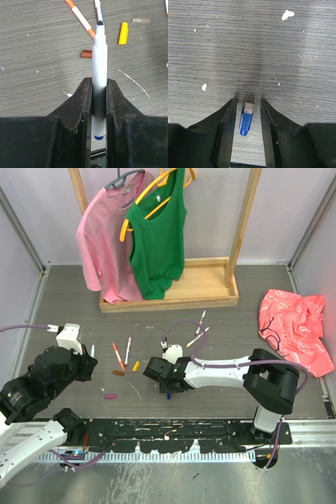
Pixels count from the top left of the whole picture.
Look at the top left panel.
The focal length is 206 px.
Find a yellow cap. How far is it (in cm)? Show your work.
Position in the image: (124, 33)
Edges: (122, 44), (125, 22)
Size in pixels = √((125 - 122)² + (44 - 22)²) = 22 px
Physical size ≈ 4.2 cm
Depth = focal length × physical size / size in pixels = 206 × 4.2 / 22 = 39.3 cm
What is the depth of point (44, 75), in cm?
35.0
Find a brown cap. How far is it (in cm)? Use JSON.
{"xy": [86, 54], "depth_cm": 35.6}
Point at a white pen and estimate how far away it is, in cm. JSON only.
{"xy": [99, 61], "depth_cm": 12.1}
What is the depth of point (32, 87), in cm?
34.5
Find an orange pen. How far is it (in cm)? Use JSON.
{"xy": [76, 13], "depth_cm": 36.6}
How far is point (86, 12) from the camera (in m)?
0.375
